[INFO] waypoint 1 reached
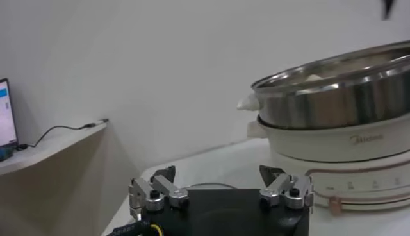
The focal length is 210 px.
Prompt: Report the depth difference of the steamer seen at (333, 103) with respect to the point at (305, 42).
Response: approx. -40.1 centimeters

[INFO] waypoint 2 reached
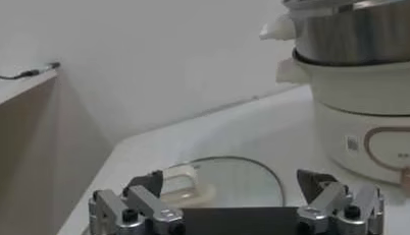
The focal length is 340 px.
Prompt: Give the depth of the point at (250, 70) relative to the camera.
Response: approx. 75.4 centimeters

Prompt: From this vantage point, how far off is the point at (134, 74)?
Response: approx. 77.6 centimeters

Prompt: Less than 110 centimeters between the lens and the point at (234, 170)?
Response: yes

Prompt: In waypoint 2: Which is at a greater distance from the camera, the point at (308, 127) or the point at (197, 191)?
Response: the point at (308, 127)

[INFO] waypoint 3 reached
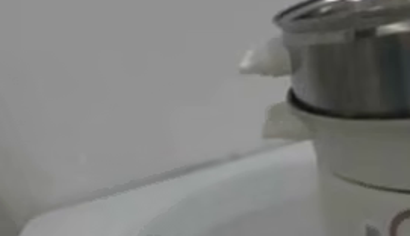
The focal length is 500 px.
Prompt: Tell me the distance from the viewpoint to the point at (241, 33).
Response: approx. 73.3 centimeters

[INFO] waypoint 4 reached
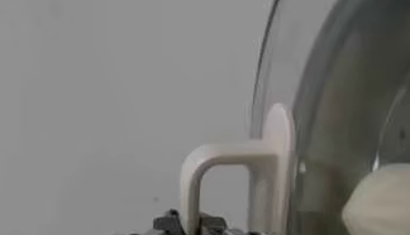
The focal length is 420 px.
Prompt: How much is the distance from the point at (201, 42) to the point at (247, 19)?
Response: approx. 6.0 centimeters

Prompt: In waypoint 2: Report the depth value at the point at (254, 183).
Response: approx. 46.2 centimeters

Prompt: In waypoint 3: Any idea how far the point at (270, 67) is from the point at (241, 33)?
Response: approx. 32.6 centimeters

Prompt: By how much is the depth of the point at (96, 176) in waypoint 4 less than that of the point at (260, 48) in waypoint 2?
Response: 22.1 centimeters

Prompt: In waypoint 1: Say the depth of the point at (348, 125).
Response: approx. 28.2 centimeters

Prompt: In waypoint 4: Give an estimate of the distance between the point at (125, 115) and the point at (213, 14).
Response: approx. 16.0 centimeters

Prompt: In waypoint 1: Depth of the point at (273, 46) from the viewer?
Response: approx. 69.1 centimeters

